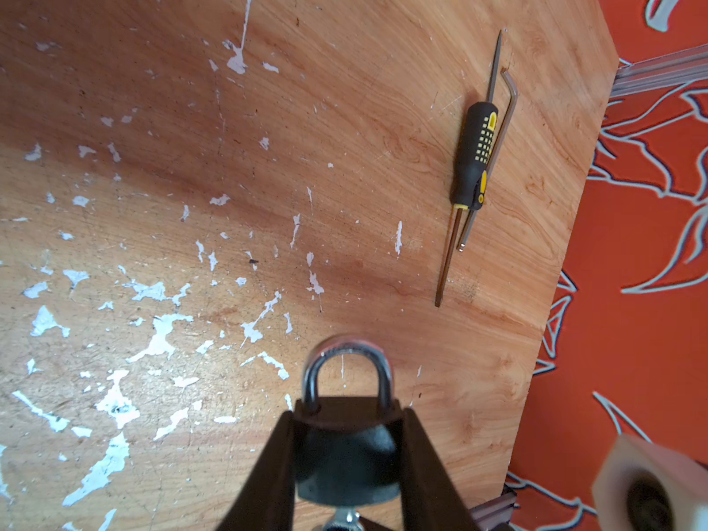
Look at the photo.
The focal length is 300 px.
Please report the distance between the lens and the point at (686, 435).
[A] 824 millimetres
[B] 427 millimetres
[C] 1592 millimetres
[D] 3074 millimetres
B
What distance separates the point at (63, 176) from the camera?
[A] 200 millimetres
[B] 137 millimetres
B
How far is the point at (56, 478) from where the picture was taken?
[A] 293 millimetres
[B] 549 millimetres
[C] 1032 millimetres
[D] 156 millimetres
D
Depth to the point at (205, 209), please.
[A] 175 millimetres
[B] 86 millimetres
A
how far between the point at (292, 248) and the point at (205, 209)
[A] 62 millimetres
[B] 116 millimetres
A
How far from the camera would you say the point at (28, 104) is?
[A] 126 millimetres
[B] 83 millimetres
A
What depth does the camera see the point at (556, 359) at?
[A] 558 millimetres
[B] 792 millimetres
A
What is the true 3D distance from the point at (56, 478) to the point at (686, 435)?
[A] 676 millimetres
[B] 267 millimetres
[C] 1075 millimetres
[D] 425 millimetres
A
